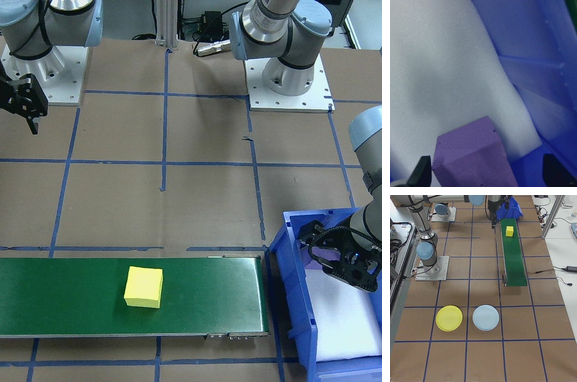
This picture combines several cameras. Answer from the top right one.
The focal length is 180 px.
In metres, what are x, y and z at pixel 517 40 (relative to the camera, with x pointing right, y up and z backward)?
(0.023, 0.036, -0.125)

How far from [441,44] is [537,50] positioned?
0.355ft

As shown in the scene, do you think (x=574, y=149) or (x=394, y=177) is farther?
(x=394, y=177)

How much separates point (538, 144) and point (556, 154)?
0.123ft

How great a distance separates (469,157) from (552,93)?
0.08 metres

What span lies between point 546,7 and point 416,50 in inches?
5.33

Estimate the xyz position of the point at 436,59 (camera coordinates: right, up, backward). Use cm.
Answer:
(-4.8, 3.5, -18.5)

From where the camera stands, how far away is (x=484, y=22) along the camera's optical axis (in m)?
0.18

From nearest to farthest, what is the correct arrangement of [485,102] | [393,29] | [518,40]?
[518,40]
[393,29]
[485,102]

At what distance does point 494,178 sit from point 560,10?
13.0 centimetres

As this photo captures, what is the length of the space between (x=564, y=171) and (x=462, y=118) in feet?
0.38

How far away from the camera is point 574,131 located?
120 mm

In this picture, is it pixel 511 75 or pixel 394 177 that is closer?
pixel 511 75

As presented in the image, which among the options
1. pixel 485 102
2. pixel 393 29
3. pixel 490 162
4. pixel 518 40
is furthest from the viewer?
pixel 485 102

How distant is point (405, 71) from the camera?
0.598 ft

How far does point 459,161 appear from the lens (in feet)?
0.47

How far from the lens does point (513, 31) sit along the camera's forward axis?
0.409ft

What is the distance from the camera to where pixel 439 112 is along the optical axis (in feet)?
0.65

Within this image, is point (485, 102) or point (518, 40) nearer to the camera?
point (518, 40)

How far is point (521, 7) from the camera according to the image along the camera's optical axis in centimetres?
9.8

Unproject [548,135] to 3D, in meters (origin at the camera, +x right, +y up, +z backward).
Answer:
(0.062, -0.040, -0.179)

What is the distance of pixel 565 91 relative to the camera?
98 mm

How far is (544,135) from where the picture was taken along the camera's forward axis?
0.637 feet
